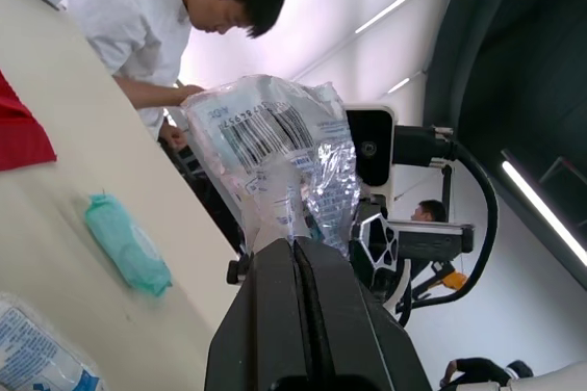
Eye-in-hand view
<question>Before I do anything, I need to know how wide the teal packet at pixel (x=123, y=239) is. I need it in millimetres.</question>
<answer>33 millimetres.</answer>
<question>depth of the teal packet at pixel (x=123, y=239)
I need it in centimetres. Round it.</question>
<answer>33 centimetres.</answer>
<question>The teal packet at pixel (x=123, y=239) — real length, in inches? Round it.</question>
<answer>4 inches.</answer>
